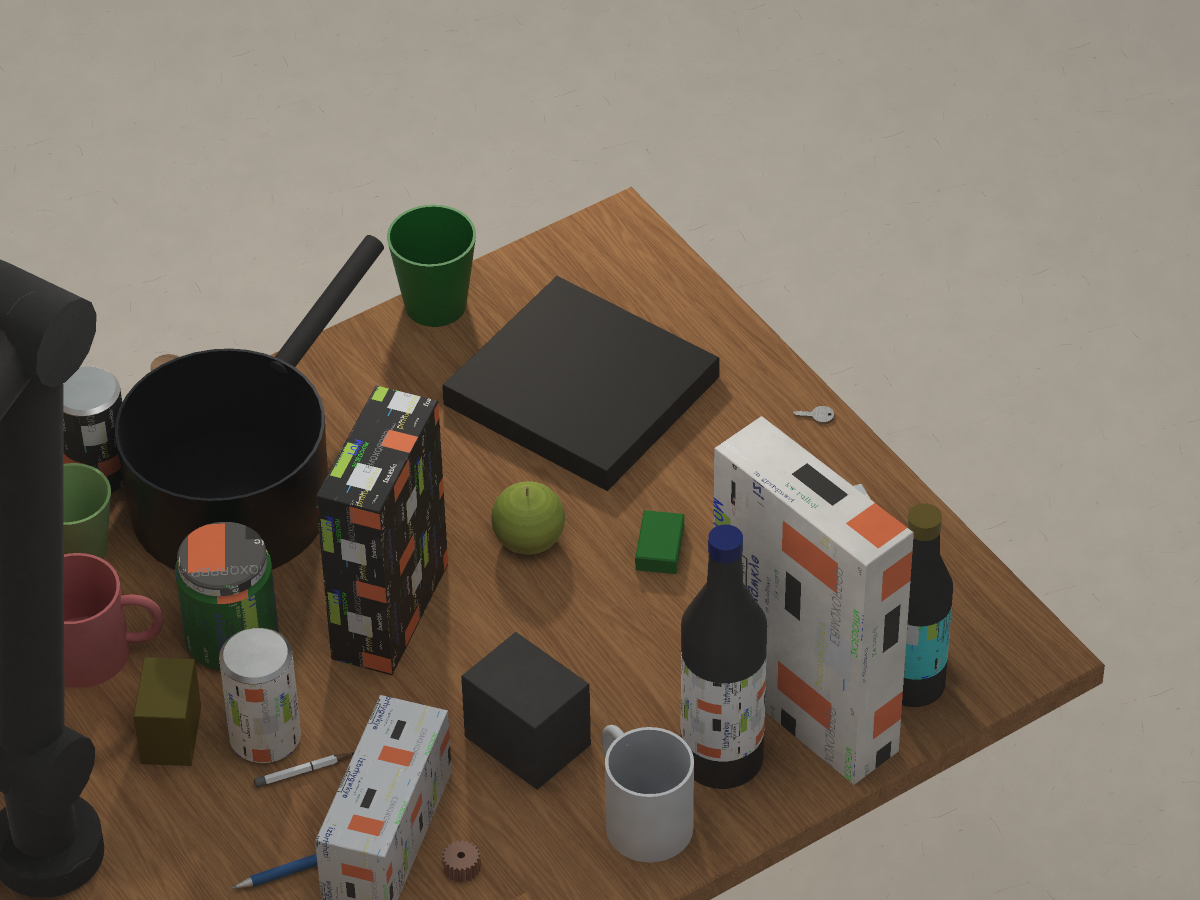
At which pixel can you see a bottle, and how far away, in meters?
(724,670), 3.462 meters

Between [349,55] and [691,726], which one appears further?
[349,55]

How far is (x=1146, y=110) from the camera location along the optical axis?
553.4cm

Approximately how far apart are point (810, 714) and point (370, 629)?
41.5 centimetres

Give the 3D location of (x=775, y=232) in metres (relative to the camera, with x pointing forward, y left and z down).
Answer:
(5.374, -0.240, -0.297)

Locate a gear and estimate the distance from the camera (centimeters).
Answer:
(461, 861), 350.8 centimeters

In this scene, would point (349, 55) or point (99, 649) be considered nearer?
point (99, 649)

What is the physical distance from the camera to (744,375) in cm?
394.3

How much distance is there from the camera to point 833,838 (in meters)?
4.66

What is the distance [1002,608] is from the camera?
3728mm

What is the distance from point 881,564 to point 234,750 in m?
0.65

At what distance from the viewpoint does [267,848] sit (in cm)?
354.4

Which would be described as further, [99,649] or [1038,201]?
[1038,201]

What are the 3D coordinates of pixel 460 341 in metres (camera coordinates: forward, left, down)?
(3.980, 0.141, -0.110)

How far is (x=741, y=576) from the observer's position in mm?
3419

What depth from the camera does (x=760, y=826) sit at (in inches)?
139.95

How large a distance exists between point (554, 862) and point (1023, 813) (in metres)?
1.28

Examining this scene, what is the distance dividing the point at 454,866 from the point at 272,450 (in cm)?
55.8

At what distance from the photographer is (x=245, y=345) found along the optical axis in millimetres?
5238
